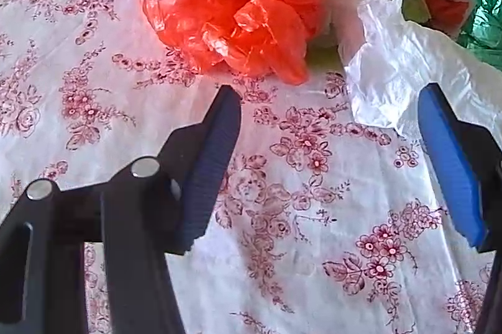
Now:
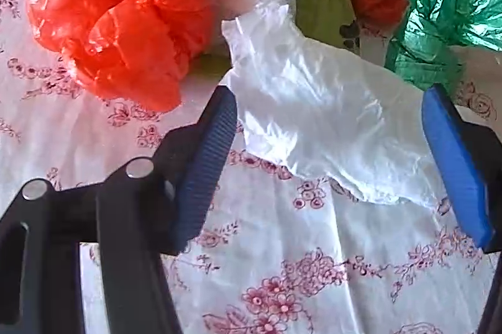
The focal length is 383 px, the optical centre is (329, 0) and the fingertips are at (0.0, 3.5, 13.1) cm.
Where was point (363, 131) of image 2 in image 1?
[455, 95]
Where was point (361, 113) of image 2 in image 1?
[454, 79]
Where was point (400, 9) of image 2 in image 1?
[462, 11]
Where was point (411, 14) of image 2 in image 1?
[477, 11]
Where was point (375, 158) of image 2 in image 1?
[463, 116]
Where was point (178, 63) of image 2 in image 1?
[302, 47]
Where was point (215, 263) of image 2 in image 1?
[332, 216]
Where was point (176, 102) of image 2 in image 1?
[305, 79]
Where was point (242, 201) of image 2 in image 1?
[352, 163]
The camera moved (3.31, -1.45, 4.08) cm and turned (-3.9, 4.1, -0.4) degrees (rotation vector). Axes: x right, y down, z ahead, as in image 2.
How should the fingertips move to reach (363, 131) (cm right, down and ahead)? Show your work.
Same point in image 1: (455, 95)
Lens distortion: small
Without the rotation = (455, 95) rotated by (3.9, -4.1, 0.4) degrees = (423, 67)
Parallax in y = 67 − 131 = -64 px
Pixels from centre = 67 − 0 = 67 px
Depth = (focal length × move down − pixels from centre × move ahead) ÷ parallax = (383 × (-1.45) − 67 × 4.08) ÷ (-64) = (-555.35 − 273.36) ÷ (-64) = -828.71 ÷ (-64) = 12.9 cm
Right of the camera ≈ 1.2 cm
Down from the camera ≈ 4.6 cm
Offset = (right, down, depth) − fingertips = (1.2, 4.6, 12.9) − (0.0, 3.5, 13.1) = (1.2, 1.1, -0.2) cm
Would closing now pinch that exact spot? maybe
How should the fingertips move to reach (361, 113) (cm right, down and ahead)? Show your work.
Same point in image 1: (454, 79)
Lens distortion: too large to triangulate
Depth ≈ 12.6 cm
Right of the camera ≈ 1.1 cm
Down from the camera ≈ 3.9 cm
Offset = (right, down, depth) − fingertips = (1.1, 3.9, 12.6) − (0.0, 3.5, 13.1) = (1.1, 0.4, -0.5) cm
Would closing now pinch that exact spot? yes
